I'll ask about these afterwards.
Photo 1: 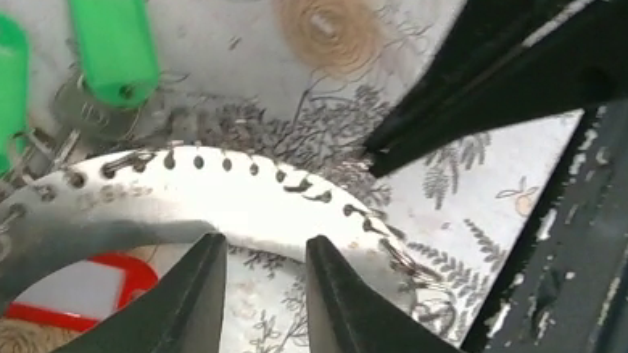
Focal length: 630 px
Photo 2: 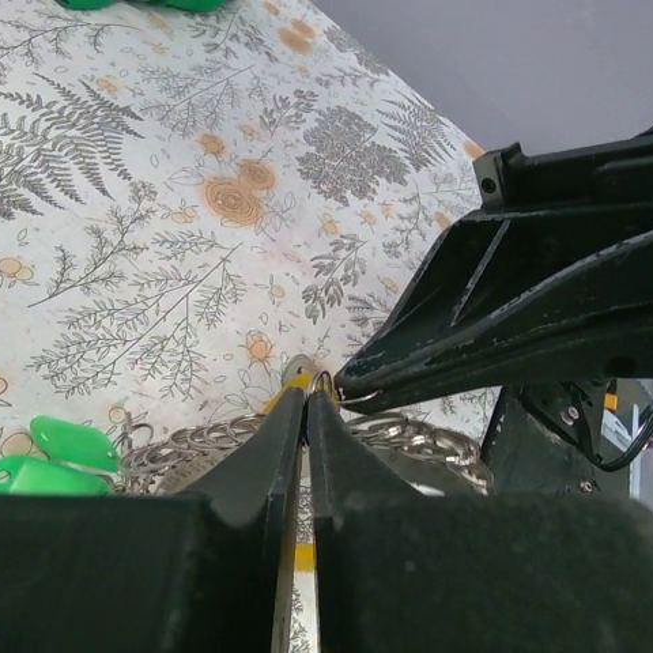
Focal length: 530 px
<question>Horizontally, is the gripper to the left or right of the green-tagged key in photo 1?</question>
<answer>right</answer>
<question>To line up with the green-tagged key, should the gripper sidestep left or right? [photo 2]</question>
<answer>left</answer>
